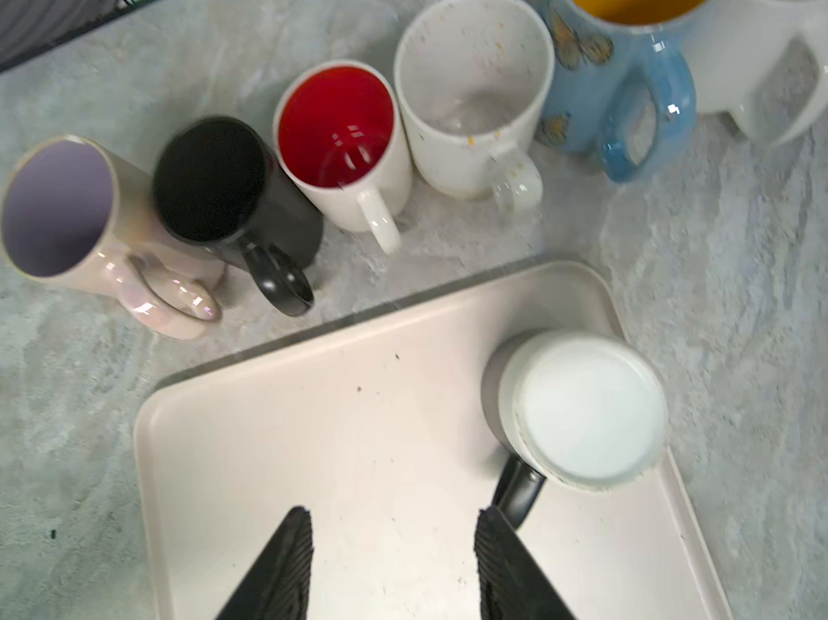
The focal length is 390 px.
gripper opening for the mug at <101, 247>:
3.0 in
